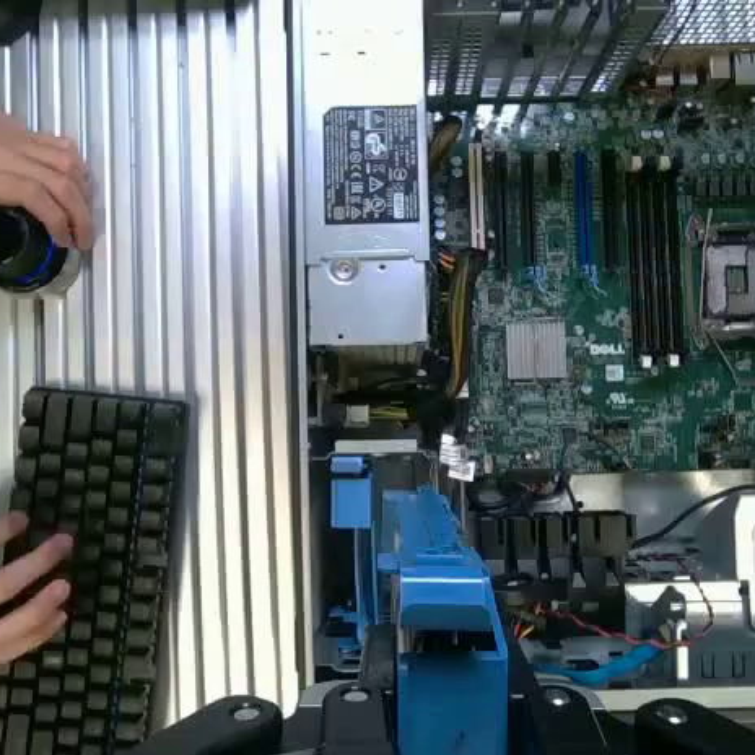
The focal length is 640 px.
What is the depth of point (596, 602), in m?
0.392
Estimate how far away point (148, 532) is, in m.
0.467
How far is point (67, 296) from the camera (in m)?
0.506
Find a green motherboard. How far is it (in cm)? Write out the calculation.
Pixel: (667, 293)
Endpoints: (638, 96), (654, 470)
Size in pixels = √((654 - 638)² + (470 - 96)²) = 374 px
True size ≈ 28.3 cm
Distance from the camera = focal length · true size / size in pixels = 640 · 28.3 / 374 = 48.4 cm
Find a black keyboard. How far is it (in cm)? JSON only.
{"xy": [100, 459], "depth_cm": 46.6}
